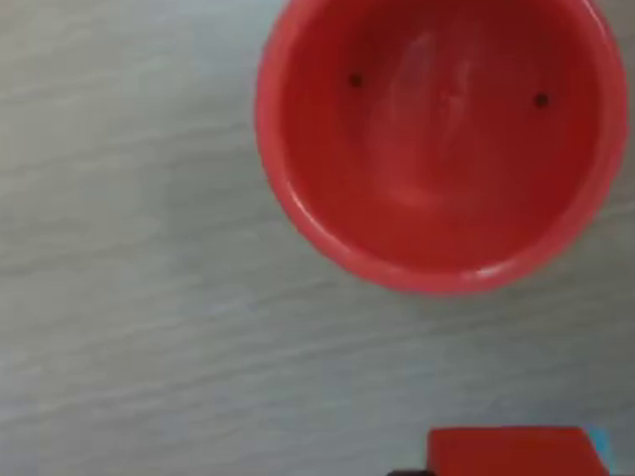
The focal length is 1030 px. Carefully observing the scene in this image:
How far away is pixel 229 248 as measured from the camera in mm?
364

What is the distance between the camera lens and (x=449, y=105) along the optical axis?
33.1 cm

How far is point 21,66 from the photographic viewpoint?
360 millimetres

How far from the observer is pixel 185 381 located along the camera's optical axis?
0.380 m

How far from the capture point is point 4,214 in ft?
1.233

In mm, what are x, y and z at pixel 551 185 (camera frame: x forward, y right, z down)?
(297, 67, -15)

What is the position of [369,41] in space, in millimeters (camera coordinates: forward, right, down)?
(327, 17, -63)

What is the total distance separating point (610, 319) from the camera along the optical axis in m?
0.347

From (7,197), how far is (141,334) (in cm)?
6.9

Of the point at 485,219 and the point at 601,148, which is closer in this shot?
the point at 601,148

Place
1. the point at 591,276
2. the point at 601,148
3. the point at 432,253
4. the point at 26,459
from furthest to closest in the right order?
the point at 26,459
the point at 591,276
the point at 432,253
the point at 601,148

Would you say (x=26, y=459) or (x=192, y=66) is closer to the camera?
(x=192, y=66)

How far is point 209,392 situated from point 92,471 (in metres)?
0.058

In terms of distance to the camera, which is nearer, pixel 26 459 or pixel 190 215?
pixel 190 215

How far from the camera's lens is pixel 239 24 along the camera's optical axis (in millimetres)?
343

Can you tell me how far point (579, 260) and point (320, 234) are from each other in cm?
10.8

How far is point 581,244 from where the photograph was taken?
342 millimetres

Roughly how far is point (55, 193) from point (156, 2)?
7.9 cm

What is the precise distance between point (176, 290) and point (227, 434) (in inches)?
2.23

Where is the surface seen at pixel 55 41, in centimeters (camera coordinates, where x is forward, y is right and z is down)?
(35.6, -9.1, -6.8)

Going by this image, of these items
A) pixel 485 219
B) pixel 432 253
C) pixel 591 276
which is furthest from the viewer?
pixel 591 276

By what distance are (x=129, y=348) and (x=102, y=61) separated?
0.105 metres

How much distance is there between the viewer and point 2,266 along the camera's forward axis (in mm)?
381
